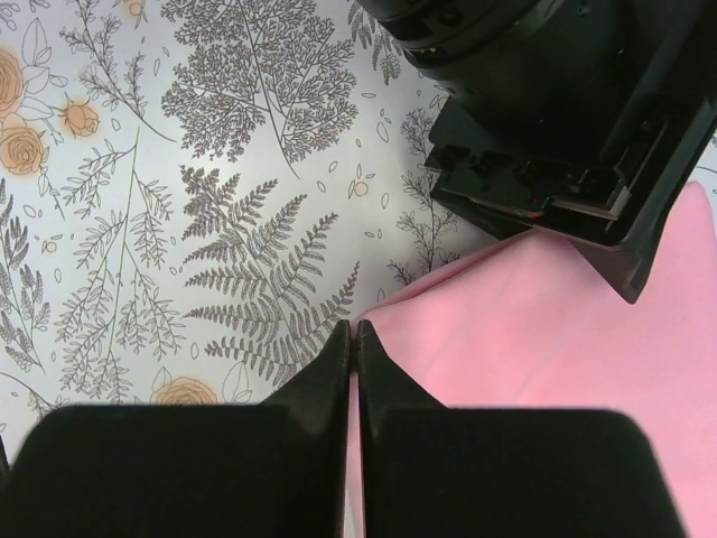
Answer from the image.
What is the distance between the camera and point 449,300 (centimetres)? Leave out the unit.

22.3

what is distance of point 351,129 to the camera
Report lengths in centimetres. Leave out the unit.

23.5

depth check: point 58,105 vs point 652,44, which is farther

point 58,105

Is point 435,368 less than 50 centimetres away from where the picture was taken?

yes

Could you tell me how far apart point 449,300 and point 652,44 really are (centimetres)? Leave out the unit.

13.3

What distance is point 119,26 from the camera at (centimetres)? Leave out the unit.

23.9

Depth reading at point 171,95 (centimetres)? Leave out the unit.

23.9

